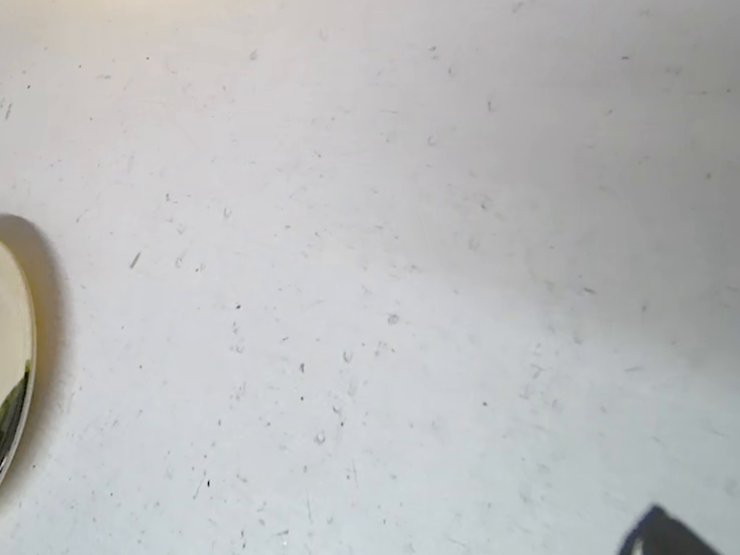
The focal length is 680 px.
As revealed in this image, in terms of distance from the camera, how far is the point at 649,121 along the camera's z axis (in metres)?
0.218

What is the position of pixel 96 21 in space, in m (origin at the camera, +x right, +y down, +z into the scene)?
(-0.157, -0.137, 0.360)

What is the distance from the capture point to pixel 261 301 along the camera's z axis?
10.91 inches

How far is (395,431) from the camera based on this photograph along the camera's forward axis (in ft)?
0.798

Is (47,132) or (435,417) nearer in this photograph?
(435,417)

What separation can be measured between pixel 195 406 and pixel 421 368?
10.1 centimetres

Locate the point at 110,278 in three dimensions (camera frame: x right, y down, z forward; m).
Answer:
(-0.126, -0.001, 0.320)

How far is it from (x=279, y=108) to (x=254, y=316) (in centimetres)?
8.4

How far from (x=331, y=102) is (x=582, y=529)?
16.6 cm

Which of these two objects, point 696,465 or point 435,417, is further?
point 435,417

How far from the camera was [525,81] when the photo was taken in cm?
23.8

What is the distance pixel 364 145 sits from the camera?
0.265 metres

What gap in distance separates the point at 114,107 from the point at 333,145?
0.467 ft

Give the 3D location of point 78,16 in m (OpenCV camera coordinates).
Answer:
(-0.173, -0.144, 0.371)

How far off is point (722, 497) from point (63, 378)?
0.889ft

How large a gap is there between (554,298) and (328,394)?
8.7 cm

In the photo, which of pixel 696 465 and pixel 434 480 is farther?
pixel 434 480

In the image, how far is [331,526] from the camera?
0.817 feet

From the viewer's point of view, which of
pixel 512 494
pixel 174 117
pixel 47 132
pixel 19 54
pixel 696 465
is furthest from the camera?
pixel 19 54

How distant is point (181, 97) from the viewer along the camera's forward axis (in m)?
0.318

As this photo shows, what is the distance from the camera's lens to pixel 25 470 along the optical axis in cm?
32.7

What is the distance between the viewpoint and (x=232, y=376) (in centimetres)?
27.8

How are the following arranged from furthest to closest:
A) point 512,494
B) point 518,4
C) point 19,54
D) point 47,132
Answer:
point 19,54
point 47,132
point 518,4
point 512,494
